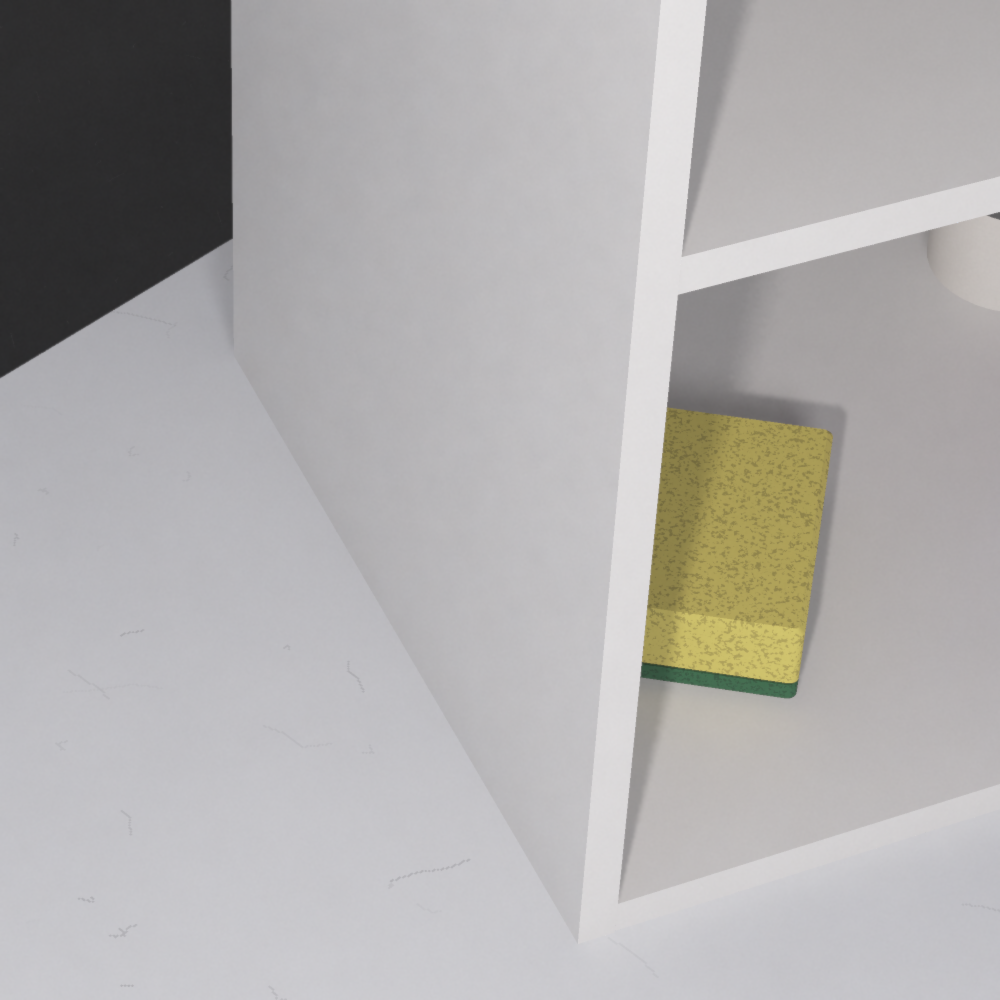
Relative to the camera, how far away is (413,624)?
119.6 cm

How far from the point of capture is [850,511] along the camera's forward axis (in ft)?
4.10

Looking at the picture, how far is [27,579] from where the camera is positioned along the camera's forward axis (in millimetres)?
1227

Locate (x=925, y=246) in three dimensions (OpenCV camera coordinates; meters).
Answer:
(0.154, -0.092, 1.354)

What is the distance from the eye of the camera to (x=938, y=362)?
1307 mm

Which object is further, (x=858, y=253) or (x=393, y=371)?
(x=858, y=253)

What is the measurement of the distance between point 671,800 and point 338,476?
0.17 metres

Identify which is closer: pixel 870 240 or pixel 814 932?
pixel 870 240

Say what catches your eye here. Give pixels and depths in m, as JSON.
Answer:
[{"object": "sponge", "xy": [734, 552], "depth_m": 1.189}]

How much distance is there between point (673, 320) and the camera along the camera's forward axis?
96.3cm

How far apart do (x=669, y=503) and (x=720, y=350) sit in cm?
11.8

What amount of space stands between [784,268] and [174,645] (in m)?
0.28

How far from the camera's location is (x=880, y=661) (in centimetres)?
119.9

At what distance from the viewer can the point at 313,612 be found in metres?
1.22

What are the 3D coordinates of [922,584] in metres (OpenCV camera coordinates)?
(0.138, 0.028, 1.226)

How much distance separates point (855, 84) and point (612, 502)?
13.0 cm

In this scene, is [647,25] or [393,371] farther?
[393,371]

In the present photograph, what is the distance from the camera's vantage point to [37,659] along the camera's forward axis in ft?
3.94
